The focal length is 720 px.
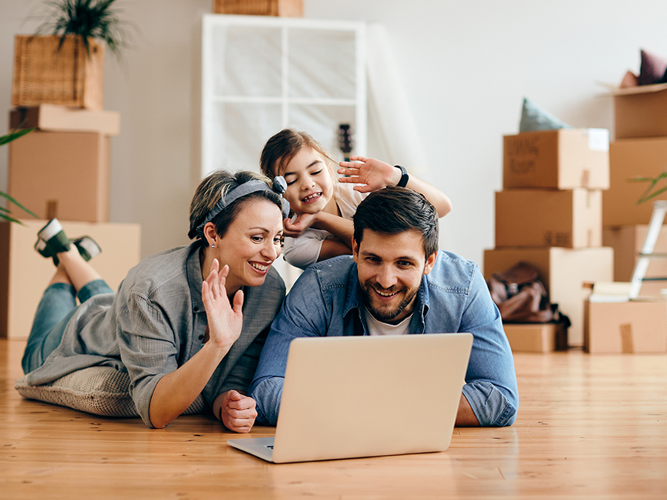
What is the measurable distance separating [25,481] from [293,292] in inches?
29.1

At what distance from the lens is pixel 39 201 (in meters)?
3.83

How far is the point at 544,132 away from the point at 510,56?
1238 millimetres

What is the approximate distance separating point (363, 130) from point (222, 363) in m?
2.59

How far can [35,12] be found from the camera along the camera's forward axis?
4475 millimetres

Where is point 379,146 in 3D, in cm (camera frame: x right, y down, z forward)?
(28, -64, 444)

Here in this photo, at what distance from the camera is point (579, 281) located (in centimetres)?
359

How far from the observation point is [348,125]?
163 inches

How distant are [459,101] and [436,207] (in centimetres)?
285

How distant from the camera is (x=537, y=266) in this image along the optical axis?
356cm

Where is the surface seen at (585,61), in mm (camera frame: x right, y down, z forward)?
(1609, -1205, 4570)

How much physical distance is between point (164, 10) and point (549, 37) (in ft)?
8.04

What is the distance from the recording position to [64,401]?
1940mm

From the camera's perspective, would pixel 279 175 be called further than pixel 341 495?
Yes

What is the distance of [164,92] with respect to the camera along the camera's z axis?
4.51 metres

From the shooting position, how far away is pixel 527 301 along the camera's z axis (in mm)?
3380

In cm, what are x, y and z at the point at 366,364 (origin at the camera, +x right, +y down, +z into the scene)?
(6, 21, 131)

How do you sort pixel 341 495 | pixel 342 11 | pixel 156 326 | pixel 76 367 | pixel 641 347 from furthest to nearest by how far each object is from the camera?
1. pixel 342 11
2. pixel 641 347
3. pixel 76 367
4. pixel 156 326
5. pixel 341 495

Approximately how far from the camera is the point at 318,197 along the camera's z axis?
191cm

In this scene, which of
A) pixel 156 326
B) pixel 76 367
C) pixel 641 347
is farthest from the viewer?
pixel 641 347

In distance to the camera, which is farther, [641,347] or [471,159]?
[471,159]

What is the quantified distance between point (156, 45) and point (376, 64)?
139 cm

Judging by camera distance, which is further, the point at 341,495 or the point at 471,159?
the point at 471,159
